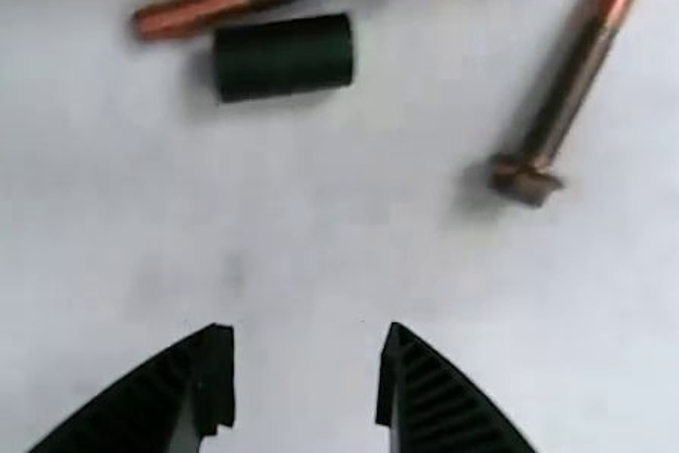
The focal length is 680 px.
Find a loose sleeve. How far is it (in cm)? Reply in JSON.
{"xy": [283, 55], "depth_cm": 17.2}
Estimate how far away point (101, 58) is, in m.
0.185
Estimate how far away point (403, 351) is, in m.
0.124
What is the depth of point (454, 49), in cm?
19.0
